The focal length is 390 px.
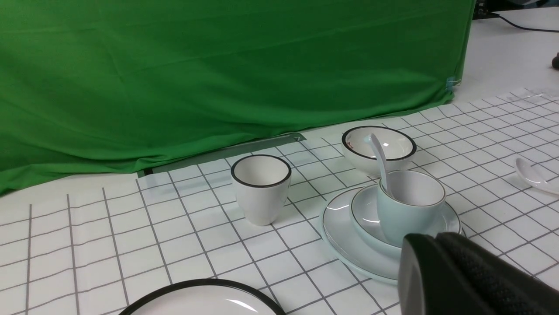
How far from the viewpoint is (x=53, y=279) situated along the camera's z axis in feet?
1.43

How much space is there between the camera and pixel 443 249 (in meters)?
0.10

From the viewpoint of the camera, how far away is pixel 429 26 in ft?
2.56

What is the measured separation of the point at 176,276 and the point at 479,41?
1.32m

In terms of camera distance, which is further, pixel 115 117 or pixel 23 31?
pixel 115 117

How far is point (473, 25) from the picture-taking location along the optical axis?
155.5cm

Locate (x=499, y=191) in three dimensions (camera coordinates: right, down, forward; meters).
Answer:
(0.333, 0.045, 0.605)

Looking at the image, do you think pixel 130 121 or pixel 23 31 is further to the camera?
pixel 130 121

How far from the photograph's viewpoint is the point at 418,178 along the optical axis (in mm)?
477

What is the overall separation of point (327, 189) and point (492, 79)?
70.2 centimetres

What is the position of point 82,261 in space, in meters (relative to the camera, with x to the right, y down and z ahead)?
(-0.229, 0.114, 0.459)

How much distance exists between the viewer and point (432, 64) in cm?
83.0

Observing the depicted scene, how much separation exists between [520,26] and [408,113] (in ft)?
3.43

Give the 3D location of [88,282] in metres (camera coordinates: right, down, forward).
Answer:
(-0.210, 0.131, 0.434)

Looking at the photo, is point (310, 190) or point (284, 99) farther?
point (284, 99)

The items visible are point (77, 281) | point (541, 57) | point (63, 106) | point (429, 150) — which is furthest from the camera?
point (541, 57)

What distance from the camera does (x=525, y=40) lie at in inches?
54.12

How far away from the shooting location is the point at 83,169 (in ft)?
1.98

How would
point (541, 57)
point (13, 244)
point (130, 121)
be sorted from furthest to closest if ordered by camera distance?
point (541, 57) > point (130, 121) > point (13, 244)

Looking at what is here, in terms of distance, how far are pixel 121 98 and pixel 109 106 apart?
2.0 centimetres

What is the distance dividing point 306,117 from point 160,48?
0.29 m

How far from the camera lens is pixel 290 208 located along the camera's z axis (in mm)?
554

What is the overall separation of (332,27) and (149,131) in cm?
35.8
